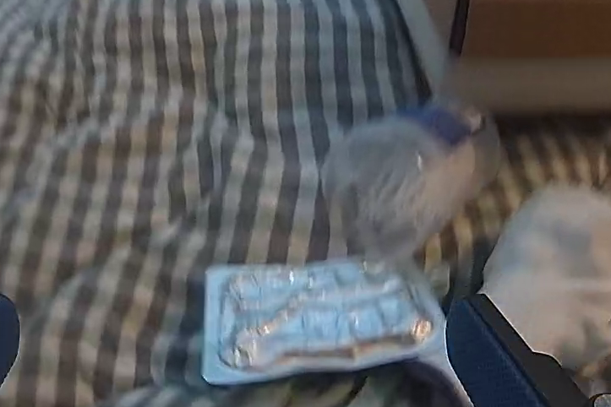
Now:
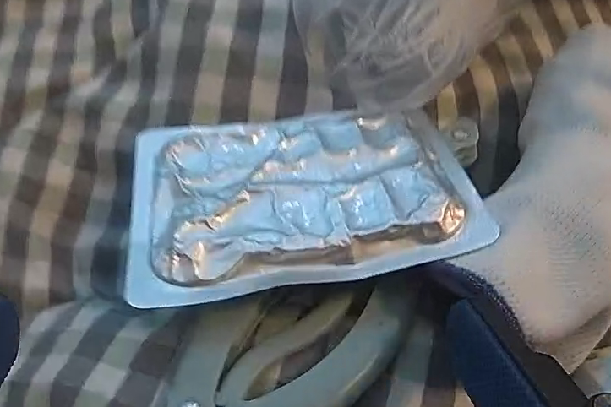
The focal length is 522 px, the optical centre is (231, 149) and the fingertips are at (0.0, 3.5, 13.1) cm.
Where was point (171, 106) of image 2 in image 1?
[232, 252]
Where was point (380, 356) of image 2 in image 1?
out of view
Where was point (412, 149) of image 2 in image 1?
[399, 285]
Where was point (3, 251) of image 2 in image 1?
[100, 346]
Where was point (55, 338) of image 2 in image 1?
out of view
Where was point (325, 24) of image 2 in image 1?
[344, 194]
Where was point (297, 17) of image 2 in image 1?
[324, 189]
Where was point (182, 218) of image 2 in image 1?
[241, 326]
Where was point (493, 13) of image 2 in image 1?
[469, 180]
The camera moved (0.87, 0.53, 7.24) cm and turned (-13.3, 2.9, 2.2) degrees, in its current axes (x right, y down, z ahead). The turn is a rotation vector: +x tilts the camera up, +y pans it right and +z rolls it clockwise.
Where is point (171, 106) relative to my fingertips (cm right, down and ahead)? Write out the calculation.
In image 1: (232, 252)
Lens distortion: small
Corrected for the turn = (232, 252) rotated by (13.3, -2.9, -2.2) degrees = (207, 130)
Shift in x = 207 - 171 = 36 px
Pixels from centre = 207 - 231 = -24 px
Depth = (focal length × move right - pixels from centre × move ahead) / shift = (522 × 0.87 - (-24) × 7.24) / 36 = (454.14 - (-173.76)) / 36 = 627.9 / 36 = 17.4 cm
Right of the camera = (x - centre x) × depth / focal length = (171 - 231) × 17.4 / 522 = -2.0 cm
Down from the camera = (y - centre y) × depth / focal length = (106 - 149) × 17.4 / 522 = -1.4 cm
Offset = (right, down, depth) - fingertips = (-2.0, -1.4, 17.4) - (0.0, 3.5, 13.1) = (-2.0, -4.9, 4.3) cm
Is that point where the fingertips would close? no
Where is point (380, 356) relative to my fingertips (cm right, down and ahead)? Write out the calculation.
In image 1: out of view, so can't triangulate
Depth by eye ≈ 11.7 cm
Right of the camera ≈ 3.6 cm
Down from the camera ≈ 5.1 cm
Offset = (right, down, depth) - fingertips = (3.6, 5.1, 11.7) - (0.0, 3.5, 13.1) = (3.6, 1.6, -1.4) cm
Is that point where the fingertips would close? maybe
